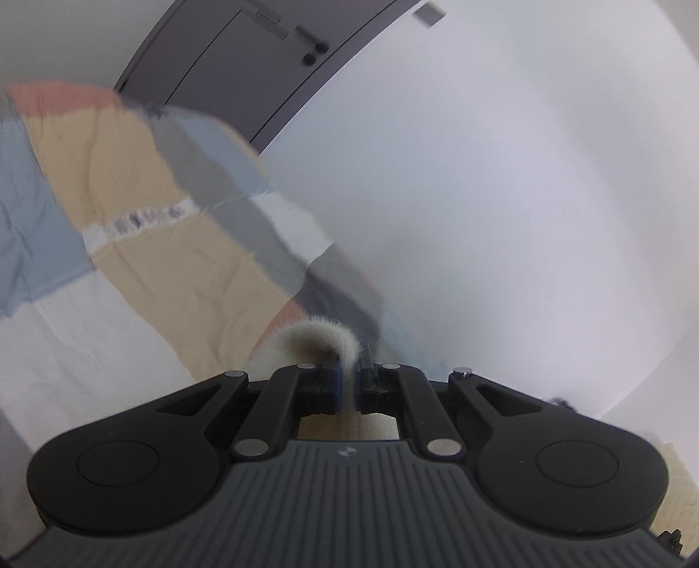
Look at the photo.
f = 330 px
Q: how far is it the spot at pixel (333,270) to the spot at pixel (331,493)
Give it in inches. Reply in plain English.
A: Measured point to point, the spot at pixel (333,270) and the spot at pixel (331,493) are 24 in apart.
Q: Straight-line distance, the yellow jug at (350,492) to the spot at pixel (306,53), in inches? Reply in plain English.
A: I don't see a yellow jug.
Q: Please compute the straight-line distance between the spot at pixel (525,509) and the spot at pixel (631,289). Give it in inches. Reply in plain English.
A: Going straight from the spot at pixel (525,509) to the spot at pixel (631,289) covers 61 in.
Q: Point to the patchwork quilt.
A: (143,244)
